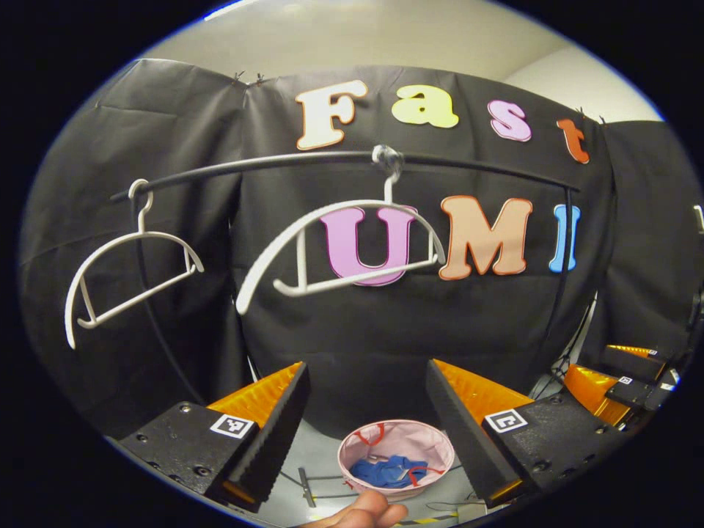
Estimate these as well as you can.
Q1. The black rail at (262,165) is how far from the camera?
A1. Roughly 10 inches from the viewpoint.

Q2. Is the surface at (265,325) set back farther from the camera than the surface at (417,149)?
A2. yes

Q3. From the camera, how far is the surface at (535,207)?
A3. Its depth is about 24 inches.

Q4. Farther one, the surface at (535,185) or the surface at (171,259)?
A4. I think the surface at (535,185).

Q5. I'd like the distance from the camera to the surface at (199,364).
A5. It's 23 inches away.

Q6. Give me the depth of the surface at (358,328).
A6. 31 inches.

